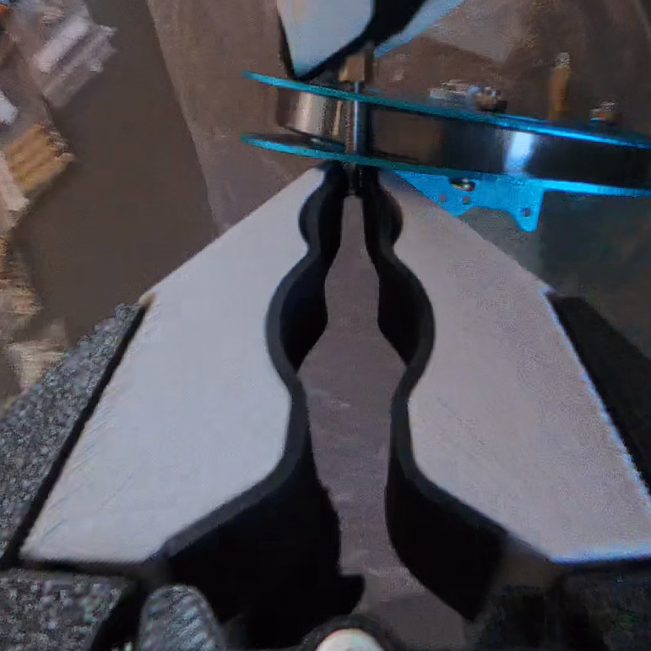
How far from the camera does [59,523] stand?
71 millimetres

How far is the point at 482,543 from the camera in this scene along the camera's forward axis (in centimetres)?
7.0

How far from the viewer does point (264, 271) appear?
10.1cm

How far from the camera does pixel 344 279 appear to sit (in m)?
0.254

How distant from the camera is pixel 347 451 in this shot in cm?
26.2

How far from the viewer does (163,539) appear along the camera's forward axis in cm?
6.9

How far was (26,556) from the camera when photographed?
69 millimetres

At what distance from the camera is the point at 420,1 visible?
0.115 meters

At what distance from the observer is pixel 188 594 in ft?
0.211
